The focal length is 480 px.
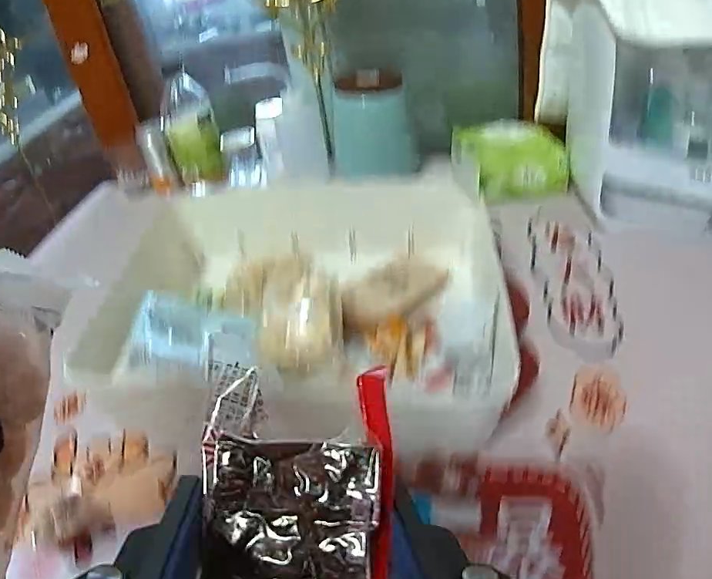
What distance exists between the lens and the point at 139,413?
30.8 centimetres

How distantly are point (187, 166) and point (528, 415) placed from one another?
0.555 m

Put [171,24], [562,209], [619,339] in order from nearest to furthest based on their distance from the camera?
[619,339], [562,209], [171,24]

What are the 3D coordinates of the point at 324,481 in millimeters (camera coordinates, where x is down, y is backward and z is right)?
(41, -96, -6)

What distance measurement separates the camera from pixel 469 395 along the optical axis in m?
0.253

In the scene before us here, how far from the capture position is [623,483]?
281 millimetres

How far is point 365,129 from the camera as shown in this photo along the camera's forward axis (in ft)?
1.844

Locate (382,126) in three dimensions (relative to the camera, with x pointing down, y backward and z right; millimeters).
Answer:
(-202, -558, 37)

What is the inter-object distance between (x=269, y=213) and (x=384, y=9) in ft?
1.160

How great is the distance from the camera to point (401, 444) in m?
0.300

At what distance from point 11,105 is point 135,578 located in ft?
3.300

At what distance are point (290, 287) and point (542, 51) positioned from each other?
43.2 centimetres

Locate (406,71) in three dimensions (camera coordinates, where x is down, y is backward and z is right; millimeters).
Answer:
(-316, -628, 80)

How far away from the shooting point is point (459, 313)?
0.416m

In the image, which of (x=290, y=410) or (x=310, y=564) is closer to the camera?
(x=310, y=564)

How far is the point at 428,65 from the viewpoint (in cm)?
61.8

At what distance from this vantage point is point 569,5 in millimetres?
441

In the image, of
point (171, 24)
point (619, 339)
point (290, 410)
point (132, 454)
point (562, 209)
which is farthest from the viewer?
point (171, 24)

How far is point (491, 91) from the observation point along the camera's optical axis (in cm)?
62.9

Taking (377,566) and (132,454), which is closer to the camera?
(377,566)

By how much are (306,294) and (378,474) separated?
0.288m

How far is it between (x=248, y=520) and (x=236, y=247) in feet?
1.407

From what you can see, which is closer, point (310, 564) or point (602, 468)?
point (310, 564)
